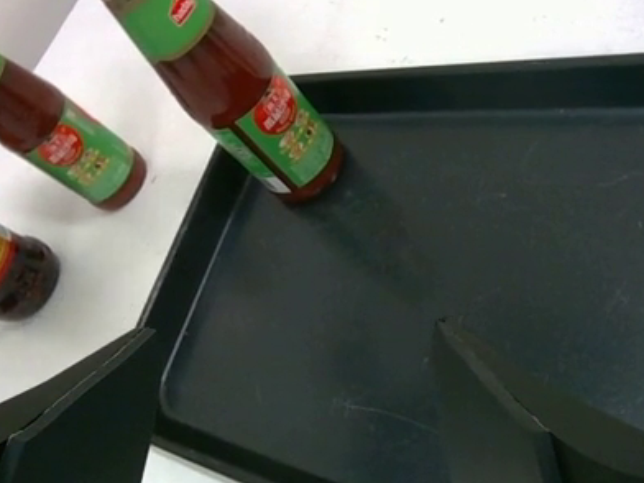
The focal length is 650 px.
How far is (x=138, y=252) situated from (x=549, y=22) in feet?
0.992

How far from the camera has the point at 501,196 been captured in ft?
1.082

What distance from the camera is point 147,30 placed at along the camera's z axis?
28.9 centimetres

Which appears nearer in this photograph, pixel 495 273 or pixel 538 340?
pixel 538 340

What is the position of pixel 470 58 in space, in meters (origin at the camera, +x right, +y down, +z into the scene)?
(0.088, -0.108, 0.384)

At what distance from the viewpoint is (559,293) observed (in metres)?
0.292

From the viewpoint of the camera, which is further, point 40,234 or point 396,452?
point 40,234

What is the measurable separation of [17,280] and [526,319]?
0.351m

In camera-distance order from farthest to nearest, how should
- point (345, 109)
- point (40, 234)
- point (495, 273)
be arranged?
point (40, 234) > point (345, 109) > point (495, 273)

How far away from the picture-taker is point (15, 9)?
711mm

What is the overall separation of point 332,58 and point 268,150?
12.7 cm

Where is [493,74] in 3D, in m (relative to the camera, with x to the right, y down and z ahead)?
(0.090, -0.087, 0.341)

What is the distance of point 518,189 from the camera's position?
0.327m

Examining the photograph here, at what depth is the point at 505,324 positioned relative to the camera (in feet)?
0.976

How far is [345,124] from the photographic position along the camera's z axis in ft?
1.341

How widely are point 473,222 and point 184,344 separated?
0.610ft

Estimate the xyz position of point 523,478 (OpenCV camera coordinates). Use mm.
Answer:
(27, 32, 86)

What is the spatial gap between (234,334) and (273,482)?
0.101 meters

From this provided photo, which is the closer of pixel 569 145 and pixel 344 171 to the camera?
pixel 569 145

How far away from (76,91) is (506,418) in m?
0.600

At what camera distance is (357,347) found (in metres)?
0.331

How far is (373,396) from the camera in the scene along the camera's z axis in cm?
31.4

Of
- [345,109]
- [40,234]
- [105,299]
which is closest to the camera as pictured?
[345,109]
